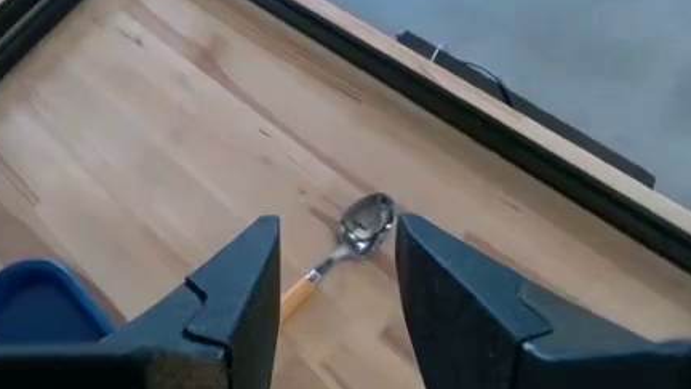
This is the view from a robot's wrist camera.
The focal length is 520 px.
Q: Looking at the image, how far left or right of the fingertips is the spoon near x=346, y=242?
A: right 3.3 centimetres
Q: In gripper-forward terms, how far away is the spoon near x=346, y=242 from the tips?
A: 29.7 centimetres
